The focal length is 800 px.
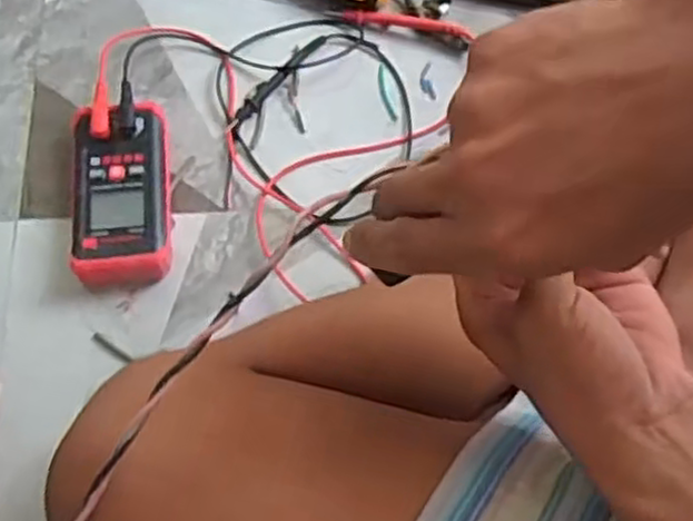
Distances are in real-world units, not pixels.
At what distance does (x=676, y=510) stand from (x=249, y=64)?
1.343 feet

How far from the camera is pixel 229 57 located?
0.575 m

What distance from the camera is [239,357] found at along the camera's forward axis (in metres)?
0.378

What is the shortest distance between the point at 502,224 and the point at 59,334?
352mm

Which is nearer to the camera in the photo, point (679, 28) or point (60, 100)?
point (679, 28)

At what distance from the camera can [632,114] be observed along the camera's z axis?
0.216m

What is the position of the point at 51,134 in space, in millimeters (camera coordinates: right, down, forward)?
(-204, -88, 553)

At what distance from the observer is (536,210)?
0.751ft

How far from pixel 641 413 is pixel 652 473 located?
0.072 ft

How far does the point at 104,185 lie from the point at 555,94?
0.353 meters

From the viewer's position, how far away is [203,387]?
354mm

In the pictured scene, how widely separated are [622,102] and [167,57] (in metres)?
0.427

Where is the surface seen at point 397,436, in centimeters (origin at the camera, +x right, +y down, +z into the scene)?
(2.3, 7.8, 35.5)

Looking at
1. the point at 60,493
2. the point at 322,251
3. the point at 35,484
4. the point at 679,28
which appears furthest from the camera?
the point at 322,251

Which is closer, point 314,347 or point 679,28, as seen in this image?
point 679,28

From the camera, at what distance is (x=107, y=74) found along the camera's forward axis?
0.539 metres

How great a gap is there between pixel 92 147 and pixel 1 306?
0.116 m

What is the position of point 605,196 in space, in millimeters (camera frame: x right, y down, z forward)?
(73, -18, 224)

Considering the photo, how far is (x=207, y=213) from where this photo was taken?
1.742ft

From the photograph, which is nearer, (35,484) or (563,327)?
(563,327)

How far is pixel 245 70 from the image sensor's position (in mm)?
569

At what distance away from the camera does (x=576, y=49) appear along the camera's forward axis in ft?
0.746

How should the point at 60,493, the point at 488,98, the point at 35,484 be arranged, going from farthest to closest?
1. the point at 35,484
2. the point at 60,493
3. the point at 488,98
